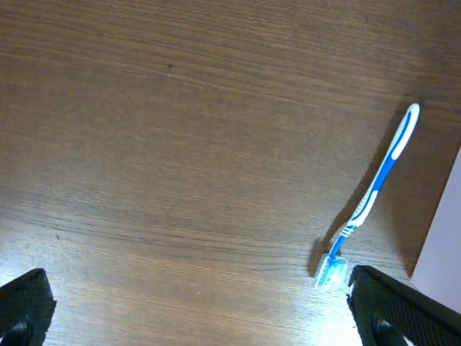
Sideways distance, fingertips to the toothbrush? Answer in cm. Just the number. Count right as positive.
12.3
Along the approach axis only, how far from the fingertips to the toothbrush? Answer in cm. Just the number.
15.8
